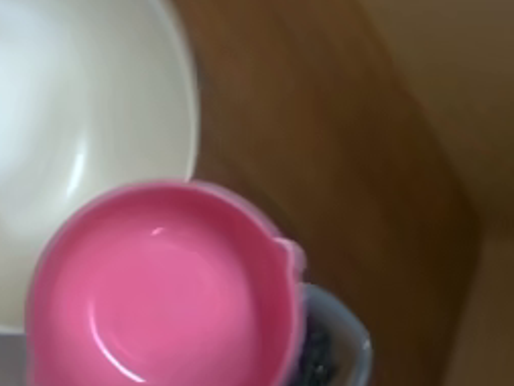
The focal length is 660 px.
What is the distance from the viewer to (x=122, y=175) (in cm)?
34.0

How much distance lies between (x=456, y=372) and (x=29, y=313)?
0.840 meters

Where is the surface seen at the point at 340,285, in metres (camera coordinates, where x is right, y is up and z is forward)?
(0.085, -0.094, 0.668)

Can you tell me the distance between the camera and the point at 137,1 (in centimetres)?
30.6

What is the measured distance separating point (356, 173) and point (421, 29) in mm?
156

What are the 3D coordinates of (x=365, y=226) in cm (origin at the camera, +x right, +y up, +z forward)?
(11.4, -3.5, 69.4)

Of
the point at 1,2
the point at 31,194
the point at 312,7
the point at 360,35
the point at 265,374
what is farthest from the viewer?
the point at 360,35

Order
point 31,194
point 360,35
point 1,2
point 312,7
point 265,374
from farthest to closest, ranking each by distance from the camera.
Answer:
point 360,35
point 312,7
point 31,194
point 1,2
point 265,374

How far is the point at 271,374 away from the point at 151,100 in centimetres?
19.0

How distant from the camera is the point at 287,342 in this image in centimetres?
18.0

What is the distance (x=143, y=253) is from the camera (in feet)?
0.611

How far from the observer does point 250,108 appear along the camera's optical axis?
530 millimetres

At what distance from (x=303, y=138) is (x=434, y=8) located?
17.8 centimetres

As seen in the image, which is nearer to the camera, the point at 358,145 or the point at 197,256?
the point at 197,256

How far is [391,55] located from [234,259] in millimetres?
558

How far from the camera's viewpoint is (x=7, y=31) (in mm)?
309

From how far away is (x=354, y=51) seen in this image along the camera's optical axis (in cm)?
64.5

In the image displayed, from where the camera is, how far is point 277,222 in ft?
1.877

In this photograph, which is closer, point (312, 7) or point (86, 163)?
point (86, 163)

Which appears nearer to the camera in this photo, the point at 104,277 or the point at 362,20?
the point at 104,277

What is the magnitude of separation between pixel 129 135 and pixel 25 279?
0.088 m

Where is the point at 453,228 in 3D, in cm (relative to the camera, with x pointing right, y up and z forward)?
(26.6, -4.8, 88.8)

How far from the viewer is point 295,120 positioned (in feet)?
1.901
